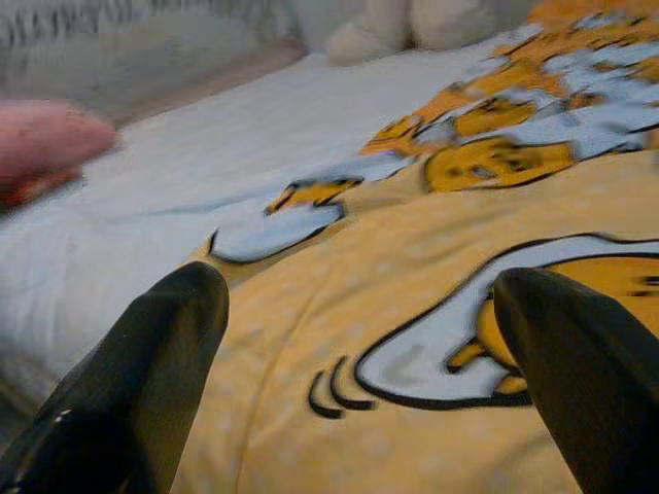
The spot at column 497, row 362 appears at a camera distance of 19.3 centimetres.
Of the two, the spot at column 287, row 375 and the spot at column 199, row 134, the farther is the spot at column 199, row 134.
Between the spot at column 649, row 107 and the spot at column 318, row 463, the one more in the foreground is the spot at column 318, row 463.
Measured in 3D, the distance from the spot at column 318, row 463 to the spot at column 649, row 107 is 45.7 centimetres.
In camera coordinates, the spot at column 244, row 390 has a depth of 22.6 centimetres.
